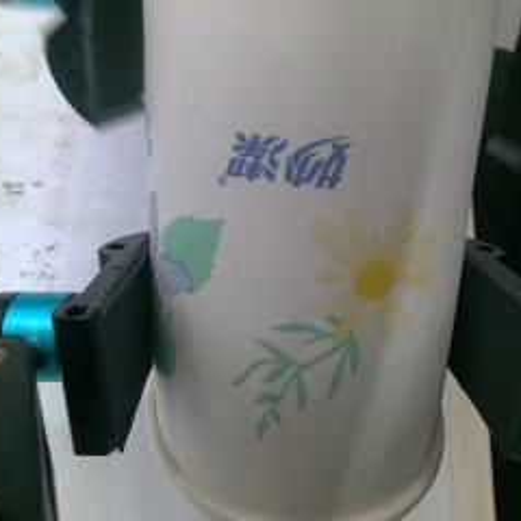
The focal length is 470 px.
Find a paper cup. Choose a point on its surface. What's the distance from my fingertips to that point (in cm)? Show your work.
Where the fingertips would meet: pixel (294, 291), depth ≈ 11.4 cm
Paper cup: pixel (305, 248), depth ≈ 5.8 cm
Ahead = object depth - fingertip depth = 5.8 - 11.4 = -5.6 cm
Right of the fingertips ≈ -0.3 cm
Down from the fingertips ≈ -0.9 cm
Total distance = sqrt(ahead^2 + right^2 + down^2) = sqrt((-5.6)^2 + (-0.3)^2 + (-0.9)^2) = 5.7 cm
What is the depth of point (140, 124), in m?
0.189
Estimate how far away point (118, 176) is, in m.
0.184
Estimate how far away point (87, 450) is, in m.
0.073
